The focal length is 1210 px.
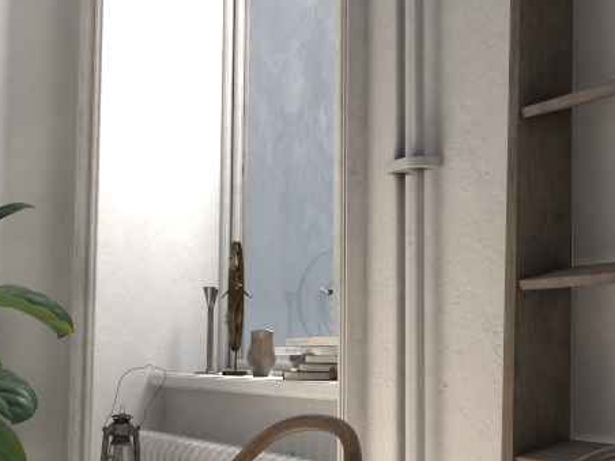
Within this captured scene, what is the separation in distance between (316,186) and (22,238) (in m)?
1.24

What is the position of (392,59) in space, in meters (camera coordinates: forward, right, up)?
(2.37, 0.17, 0.34)

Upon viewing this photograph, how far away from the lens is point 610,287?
1.77 meters

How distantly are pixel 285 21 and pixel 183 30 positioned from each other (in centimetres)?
47

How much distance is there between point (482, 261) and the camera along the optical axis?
2.06 metres

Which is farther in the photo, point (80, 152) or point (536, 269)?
point (80, 152)

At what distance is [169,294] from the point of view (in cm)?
422

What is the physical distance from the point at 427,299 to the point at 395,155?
0.28 m

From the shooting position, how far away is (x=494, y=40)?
2.06 meters

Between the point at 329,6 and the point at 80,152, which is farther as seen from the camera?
the point at 80,152

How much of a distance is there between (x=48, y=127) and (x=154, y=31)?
555mm

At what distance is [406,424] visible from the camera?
225cm

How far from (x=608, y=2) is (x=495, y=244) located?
1.45ft

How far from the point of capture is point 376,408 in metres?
2.35

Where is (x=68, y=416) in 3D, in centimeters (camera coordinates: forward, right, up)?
(431, -86, -67)

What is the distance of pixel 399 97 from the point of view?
2.26 metres

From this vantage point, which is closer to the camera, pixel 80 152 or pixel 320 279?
pixel 320 279

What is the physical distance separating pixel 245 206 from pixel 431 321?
2130 mm

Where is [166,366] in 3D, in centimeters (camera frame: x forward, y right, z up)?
(419, -49, -48)

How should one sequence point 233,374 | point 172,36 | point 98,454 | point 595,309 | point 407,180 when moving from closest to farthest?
point 595,309
point 407,180
point 233,374
point 98,454
point 172,36

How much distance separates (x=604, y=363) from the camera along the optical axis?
1.77 metres

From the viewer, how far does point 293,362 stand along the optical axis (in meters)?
3.33

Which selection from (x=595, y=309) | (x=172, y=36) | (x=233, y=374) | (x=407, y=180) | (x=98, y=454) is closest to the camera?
(x=595, y=309)
